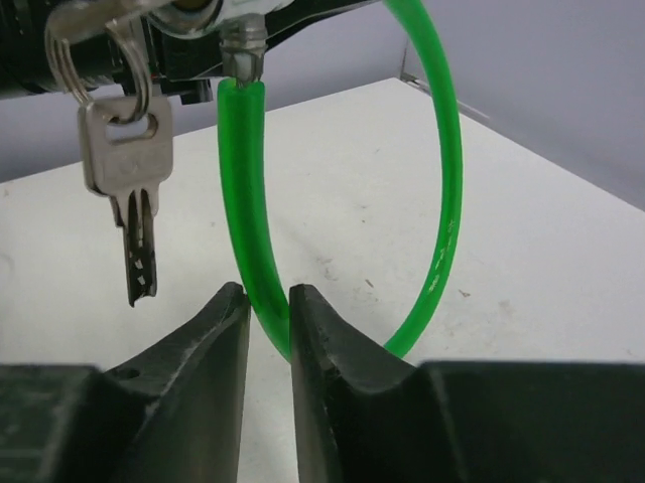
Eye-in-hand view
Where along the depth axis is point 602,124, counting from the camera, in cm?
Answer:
approx. 60.1 centimeters
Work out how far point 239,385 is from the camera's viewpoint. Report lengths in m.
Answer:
approx. 0.113 meters
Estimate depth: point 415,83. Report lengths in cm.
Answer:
approx. 87.3 centimeters
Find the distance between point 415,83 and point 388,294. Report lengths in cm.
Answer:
approx. 57.6 centimeters
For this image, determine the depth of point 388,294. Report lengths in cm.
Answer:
approx. 43.9 centimeters
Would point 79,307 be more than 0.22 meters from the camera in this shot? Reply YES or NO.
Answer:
YES
